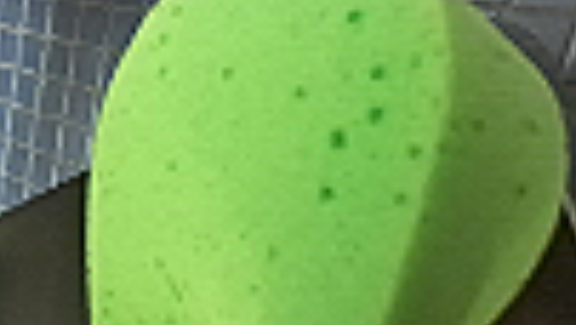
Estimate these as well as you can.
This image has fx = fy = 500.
Looking at the point at (76, 253) and the point at (139, 8), what sits nearer the lens is the point at (76, 253).
The point at (111, 54) sits 59 centimetres from the camera.
The direct distance between the point at (8, 37) and the point at (139, 8) works out to 24 centimetres.
The difference in camera distance, the point at (25, 156) minus the point at (48, 299), is 32 centimetres.
